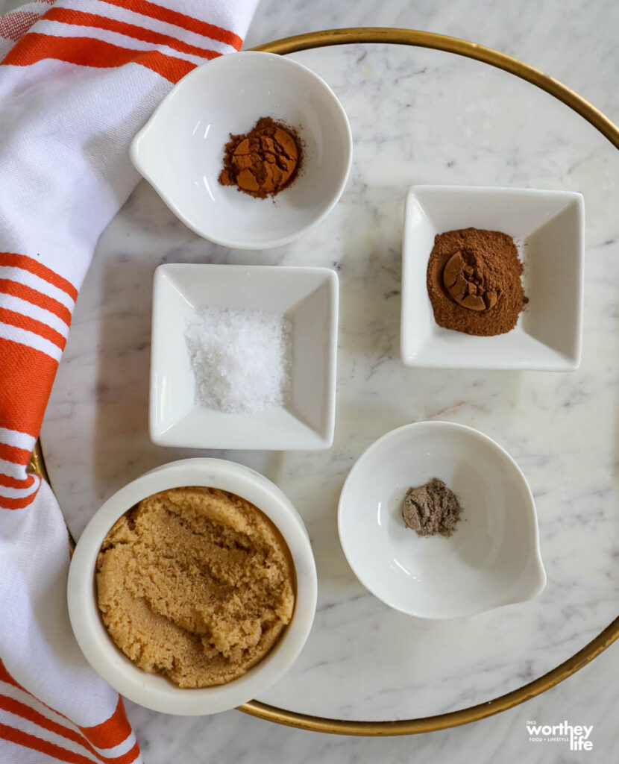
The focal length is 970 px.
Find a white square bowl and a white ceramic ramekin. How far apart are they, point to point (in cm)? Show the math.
White square bowl: pixel (246, 294), depth ~ 39.7 cm
White ceramic ramekin: pixel (156, 683), depth ~ 37.8 cm
Gap in the image plane ~ 15.7 cm
Depth gap = 39.7 - 37.8 = 1.9 cm
Straight-line distance = sqrt(gap in the image plane**2 + depth gap**2) = sqrt(15.7**2 + 1.9**2) = 15.8 cm
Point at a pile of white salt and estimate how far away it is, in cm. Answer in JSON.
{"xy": [239, 359], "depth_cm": 38.8}
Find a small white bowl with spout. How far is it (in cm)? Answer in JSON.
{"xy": [476, 538], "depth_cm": 40.9}
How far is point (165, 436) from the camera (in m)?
0.389
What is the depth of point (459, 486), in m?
0.412
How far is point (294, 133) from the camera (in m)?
0.405
